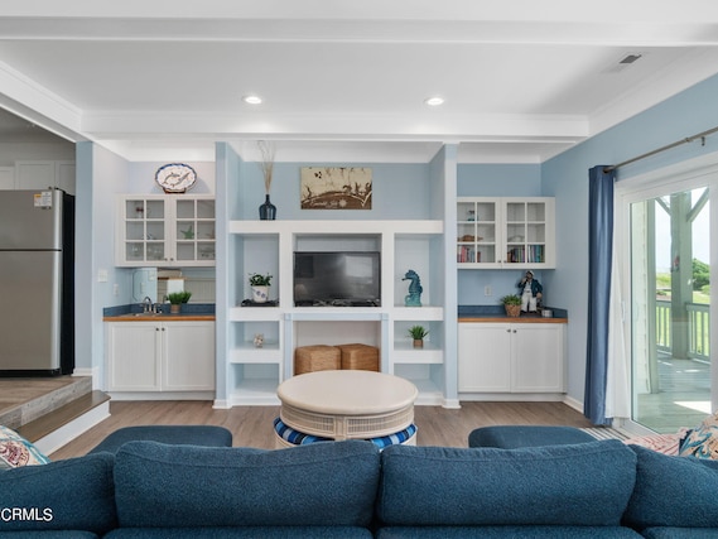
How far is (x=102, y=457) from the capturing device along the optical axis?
1105 millimetres

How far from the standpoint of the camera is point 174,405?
13.5 feet

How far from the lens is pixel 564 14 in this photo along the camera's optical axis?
2042 mm

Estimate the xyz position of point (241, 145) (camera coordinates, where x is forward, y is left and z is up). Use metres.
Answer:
(4.49, 1.22, 1.28)

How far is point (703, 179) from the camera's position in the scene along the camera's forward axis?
2893mm

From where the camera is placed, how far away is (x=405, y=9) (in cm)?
201

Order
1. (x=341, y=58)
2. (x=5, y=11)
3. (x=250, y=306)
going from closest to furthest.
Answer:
(x=5, y=11)
(x=341, y=58)
(x=250, y=306)

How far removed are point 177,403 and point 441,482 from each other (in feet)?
12.4

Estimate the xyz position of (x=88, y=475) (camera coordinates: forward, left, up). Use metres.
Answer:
(1.08, 0.68, -0.52)

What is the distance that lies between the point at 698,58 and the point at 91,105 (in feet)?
14.5

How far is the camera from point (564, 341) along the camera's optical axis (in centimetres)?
435

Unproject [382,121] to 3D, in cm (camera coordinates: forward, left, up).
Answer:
(387, -21, 130)

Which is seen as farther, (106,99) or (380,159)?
(380,159)

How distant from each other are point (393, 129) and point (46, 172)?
357 centimetres

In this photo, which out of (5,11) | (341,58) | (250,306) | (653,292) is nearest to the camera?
(5,11)

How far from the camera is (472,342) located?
436cm

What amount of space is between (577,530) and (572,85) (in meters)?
3.16

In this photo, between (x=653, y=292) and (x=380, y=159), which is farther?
(x=380, y=159)

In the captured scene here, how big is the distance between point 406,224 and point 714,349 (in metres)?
2.43

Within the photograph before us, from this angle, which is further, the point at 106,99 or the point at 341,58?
the point at 106,99

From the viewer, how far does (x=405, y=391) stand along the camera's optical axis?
8.66 ft

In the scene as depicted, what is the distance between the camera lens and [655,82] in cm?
316

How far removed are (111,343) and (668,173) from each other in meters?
4.83
